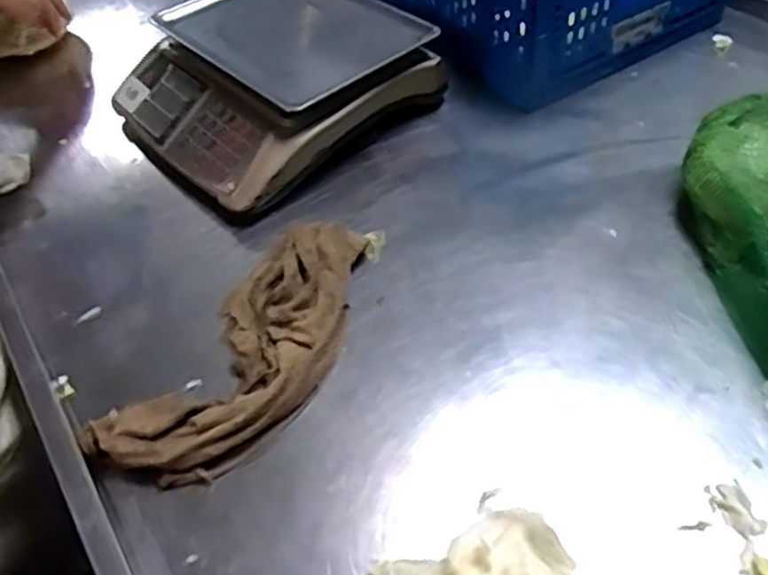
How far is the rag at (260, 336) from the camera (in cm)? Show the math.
Edge pixels: (123, 469), (364, 236)
Actual size ≈ 32.3 cm
Apparent size = sqrt((364 - 123)^2 + (469 - 236)^2) = 335 px
Focal length ≈ 700 px
Depth = focal length * actual size / apparent size = 700 * 32.3 / 335 = 67.5 cm
